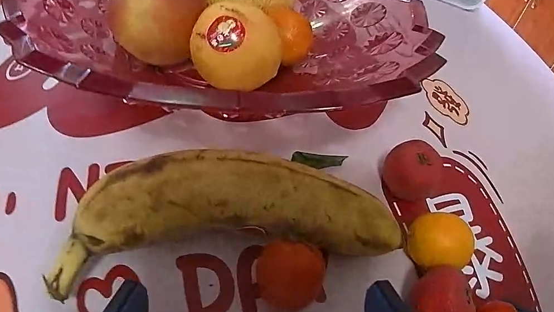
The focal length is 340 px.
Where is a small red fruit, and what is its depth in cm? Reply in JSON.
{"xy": [291, 276], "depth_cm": 12.8}
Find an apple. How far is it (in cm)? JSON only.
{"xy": [154, 19], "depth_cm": 17.1}
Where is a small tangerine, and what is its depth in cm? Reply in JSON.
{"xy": [296, 33], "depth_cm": 20.2}
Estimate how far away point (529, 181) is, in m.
0.224
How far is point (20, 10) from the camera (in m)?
0.135
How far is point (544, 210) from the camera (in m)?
0.209
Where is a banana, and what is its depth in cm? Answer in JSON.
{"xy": [232, 204], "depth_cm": 13.4}
